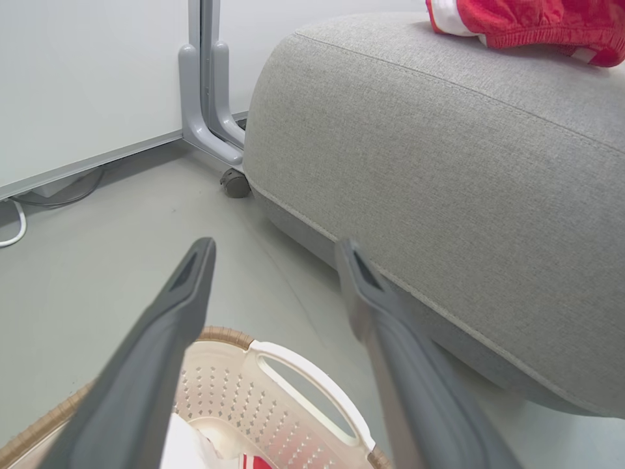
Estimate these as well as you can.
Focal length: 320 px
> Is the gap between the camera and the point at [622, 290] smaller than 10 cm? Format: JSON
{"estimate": false}
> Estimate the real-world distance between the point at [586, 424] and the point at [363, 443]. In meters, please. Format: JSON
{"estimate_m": 0.399}
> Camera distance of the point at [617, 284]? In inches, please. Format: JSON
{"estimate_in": 10.1}
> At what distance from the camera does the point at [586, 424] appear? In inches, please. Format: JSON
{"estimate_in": 17.0}
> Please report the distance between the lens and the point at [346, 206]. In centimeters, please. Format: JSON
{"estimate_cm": 38.8}
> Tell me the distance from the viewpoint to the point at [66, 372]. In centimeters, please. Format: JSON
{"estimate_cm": 34.7}
